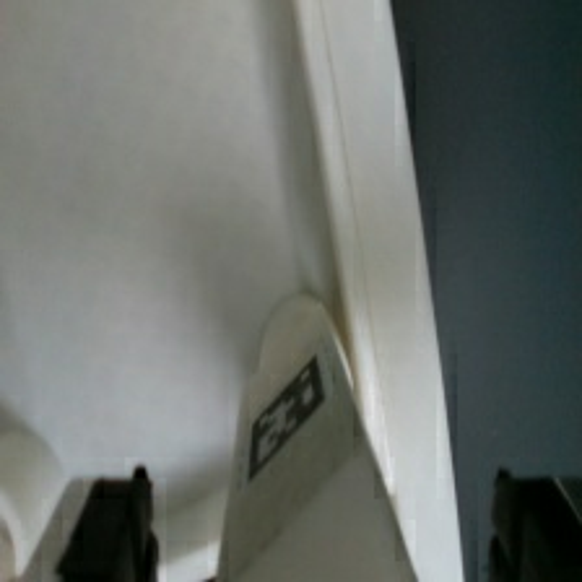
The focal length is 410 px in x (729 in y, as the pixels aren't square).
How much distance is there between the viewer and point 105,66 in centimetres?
15.0

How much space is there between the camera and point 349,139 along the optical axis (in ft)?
0.43

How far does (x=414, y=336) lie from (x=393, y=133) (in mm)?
39

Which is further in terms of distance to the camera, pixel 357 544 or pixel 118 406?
pixel 118 406

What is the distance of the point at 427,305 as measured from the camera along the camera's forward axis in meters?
0.14

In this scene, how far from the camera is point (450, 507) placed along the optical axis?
0.478ft

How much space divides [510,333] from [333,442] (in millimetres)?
119

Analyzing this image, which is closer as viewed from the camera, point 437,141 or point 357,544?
point 357,544

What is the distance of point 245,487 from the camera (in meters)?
0.09

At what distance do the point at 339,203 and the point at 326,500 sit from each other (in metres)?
0.07

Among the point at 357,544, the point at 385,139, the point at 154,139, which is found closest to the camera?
the point at 357,544

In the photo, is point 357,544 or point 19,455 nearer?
point 357,544

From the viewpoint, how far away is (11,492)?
0.495ft

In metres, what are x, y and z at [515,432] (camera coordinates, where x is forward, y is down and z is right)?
(0.173, 0.035, 0.093)

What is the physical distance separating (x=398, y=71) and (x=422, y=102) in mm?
32

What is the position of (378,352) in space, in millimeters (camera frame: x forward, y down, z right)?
(139, 13, 28)

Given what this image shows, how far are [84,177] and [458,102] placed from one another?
143mm

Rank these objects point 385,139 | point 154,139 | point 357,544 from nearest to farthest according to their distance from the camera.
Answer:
point 357,544 → point 385,139 → point 154,139

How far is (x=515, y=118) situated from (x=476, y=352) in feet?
0.18

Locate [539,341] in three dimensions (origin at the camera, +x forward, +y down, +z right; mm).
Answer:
(170, 13, 100)

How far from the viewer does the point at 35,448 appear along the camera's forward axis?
0.16 m

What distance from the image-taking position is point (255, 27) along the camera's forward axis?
15.1cm

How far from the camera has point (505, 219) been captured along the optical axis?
0.539 feet
